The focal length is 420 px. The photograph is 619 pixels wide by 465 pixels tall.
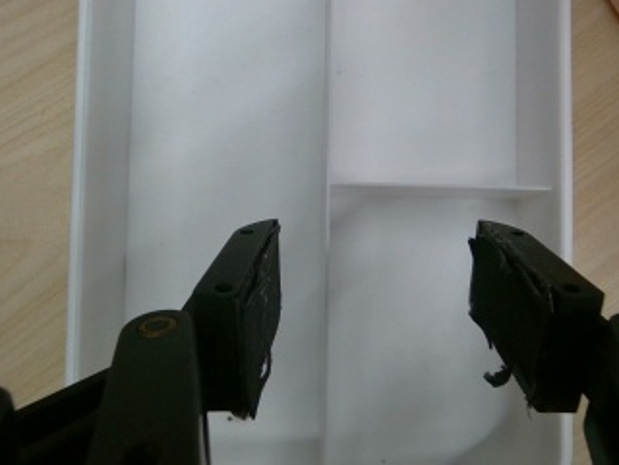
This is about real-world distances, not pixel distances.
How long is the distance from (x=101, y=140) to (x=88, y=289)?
0.049 m

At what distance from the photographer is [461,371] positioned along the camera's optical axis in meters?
0.157

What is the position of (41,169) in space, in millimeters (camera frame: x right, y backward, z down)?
(-100, -164, -24)

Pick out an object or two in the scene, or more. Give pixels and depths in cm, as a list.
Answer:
- white tray (109,146): 15.0 cm

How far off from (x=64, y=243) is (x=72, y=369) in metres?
0.052

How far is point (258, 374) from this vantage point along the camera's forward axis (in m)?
0.084

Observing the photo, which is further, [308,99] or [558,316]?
[308,99]

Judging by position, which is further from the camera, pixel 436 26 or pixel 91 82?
pixel 436 26

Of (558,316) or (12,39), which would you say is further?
(12,39)

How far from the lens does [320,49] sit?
0.162 metres

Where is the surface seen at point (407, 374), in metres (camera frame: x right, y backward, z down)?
(0.037, -0.157, 0.054)

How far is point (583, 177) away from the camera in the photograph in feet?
0.516

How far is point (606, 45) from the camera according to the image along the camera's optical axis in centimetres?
15.8

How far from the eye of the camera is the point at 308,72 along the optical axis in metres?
0.162

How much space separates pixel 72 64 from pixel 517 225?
0.181 metres

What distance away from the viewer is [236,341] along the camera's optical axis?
0.074 metres

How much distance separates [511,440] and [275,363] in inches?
3.76

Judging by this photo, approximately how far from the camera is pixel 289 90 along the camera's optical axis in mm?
162
